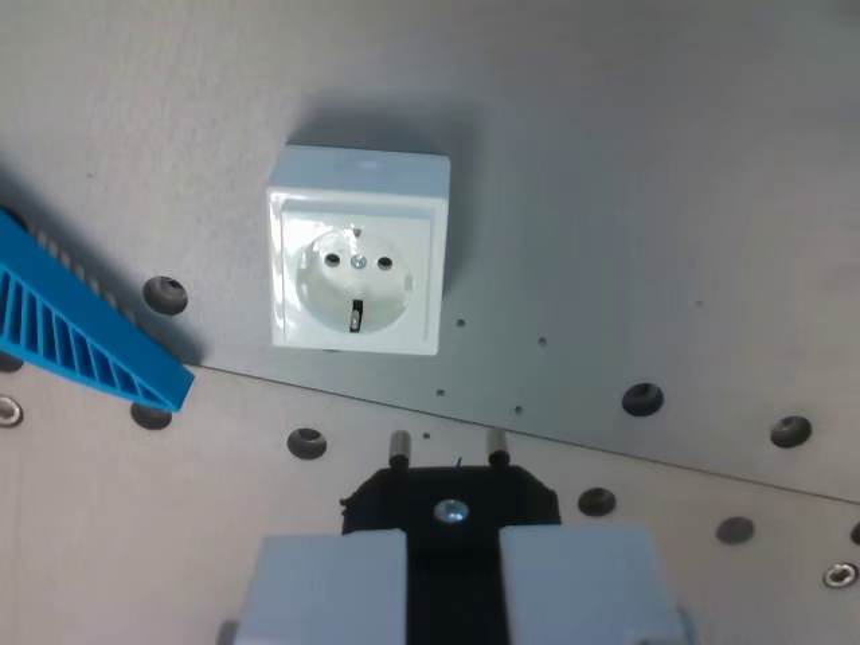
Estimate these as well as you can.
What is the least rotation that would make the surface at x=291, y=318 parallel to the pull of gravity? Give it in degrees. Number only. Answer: 88
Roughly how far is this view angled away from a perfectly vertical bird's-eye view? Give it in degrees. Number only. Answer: 28
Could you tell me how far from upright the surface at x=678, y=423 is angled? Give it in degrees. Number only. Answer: 90
